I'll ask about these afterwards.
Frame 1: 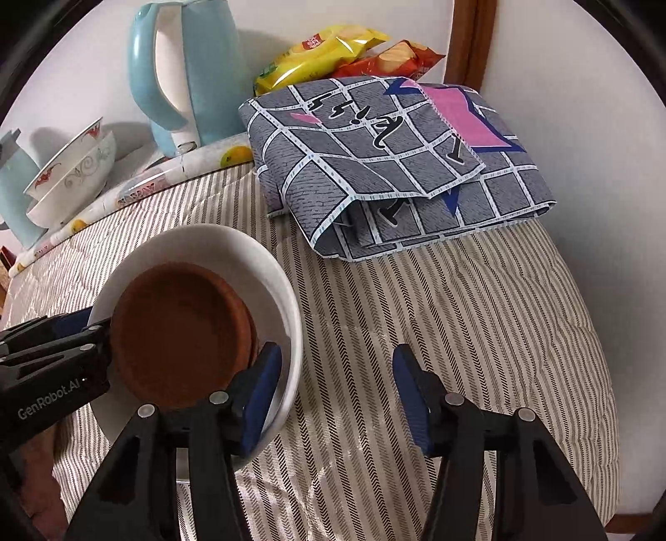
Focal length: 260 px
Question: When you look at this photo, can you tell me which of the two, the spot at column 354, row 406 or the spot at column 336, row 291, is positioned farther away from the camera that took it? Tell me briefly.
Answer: The spot at column 336, row 291 sits farther back.

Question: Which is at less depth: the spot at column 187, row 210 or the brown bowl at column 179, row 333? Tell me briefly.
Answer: The brown bowl at column 179, row 333 is in front.

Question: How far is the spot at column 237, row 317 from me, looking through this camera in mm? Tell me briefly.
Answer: Its depth is about 110 mm.

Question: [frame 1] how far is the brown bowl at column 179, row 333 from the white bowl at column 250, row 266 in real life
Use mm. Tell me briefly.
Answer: I'd say 49 mm.

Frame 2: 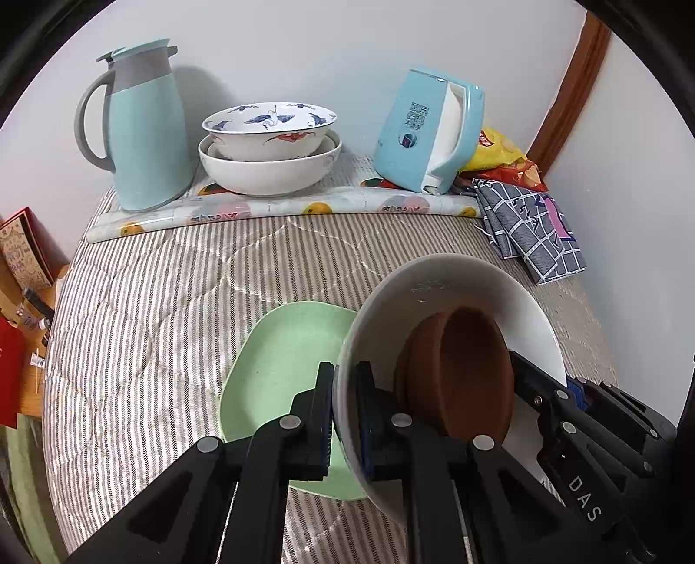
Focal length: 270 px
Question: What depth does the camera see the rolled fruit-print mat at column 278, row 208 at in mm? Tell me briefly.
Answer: 305 mm.

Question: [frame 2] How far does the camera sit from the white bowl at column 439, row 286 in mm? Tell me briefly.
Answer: It's about 122 mm away.

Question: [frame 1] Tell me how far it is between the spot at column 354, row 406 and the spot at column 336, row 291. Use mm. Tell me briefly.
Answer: Somewhere around 73 mm.

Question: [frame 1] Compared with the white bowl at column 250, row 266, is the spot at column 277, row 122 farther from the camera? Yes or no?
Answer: Yes.

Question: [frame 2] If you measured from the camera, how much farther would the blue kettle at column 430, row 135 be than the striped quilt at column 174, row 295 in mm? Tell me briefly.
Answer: Estimated 78 mm.

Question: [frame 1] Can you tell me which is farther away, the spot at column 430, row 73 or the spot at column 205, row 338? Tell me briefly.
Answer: The spot at column 430, row 73, it's more distant.

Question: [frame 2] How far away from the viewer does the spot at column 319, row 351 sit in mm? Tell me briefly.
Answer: Roughly 223 mm.

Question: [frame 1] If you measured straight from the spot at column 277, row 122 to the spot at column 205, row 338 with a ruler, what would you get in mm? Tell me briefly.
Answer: ~153 mm

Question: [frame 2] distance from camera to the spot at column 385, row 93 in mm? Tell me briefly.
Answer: Roughly 367 mm from the viewpoint.

